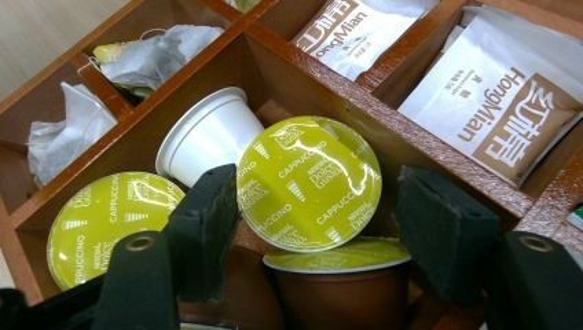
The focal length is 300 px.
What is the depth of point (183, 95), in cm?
12.6
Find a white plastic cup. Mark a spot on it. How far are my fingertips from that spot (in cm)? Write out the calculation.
Where the fingertips would meet: at (314, 182), depth ~ 11.2 cm
White plastic cup: at (217, 128), depth ~ 11.6 cm
Ahead = object depth - fingertip depth = 11.6 - 11.2 = 0.4 cm
Right of the fingertips ~ -3.7 cm
Down from the fingertips ~ -2.1 cm
Total distance = sqrt(ahead**2 + right**2 + down**2) = sqrt(0.4**2 + (-3.7)**2 + (-2.1)**2) = 4.3 cm
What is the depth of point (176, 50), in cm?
14.0
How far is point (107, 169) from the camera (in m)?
0.123
